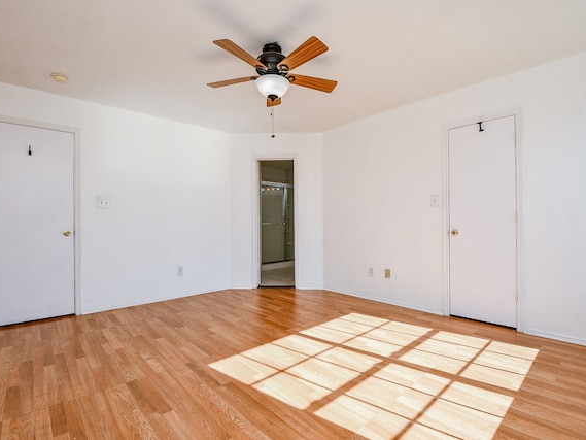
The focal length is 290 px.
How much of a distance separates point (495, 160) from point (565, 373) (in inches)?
75.6

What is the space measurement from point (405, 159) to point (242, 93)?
2113 millimetres

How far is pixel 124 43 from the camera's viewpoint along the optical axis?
2315mm

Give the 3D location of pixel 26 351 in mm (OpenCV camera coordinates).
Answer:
(-2209, 1094, 2466)

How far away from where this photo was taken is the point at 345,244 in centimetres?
435

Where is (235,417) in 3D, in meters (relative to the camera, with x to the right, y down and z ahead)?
(-0.32, 1.09, 1.62)

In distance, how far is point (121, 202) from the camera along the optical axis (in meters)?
3.74

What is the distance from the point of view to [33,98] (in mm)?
3195

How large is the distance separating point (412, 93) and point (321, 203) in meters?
2.04

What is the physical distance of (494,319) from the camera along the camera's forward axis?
293 centimetres

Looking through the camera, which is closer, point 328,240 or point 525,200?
point 525,200

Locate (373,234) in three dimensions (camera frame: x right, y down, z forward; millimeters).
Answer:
(1115, 200, 4009)

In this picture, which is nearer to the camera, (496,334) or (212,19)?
(212,19)

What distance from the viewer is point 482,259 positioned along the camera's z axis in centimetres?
301

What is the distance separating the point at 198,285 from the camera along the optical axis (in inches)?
173

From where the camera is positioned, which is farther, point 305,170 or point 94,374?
point 305,170

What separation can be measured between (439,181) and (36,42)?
3948 mm

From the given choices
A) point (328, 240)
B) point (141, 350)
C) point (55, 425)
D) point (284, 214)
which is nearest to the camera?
point (55, 425)

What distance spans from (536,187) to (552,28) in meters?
1.29

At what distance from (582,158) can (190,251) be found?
179 inches

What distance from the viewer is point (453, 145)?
323 cm

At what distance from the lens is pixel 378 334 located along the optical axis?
2759mm

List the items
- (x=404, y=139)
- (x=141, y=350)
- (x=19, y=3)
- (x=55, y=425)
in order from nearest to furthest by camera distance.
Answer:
(x=55, y=425) < (x=19, y=3) < (x=141, y=350) < (x=404, y=139)
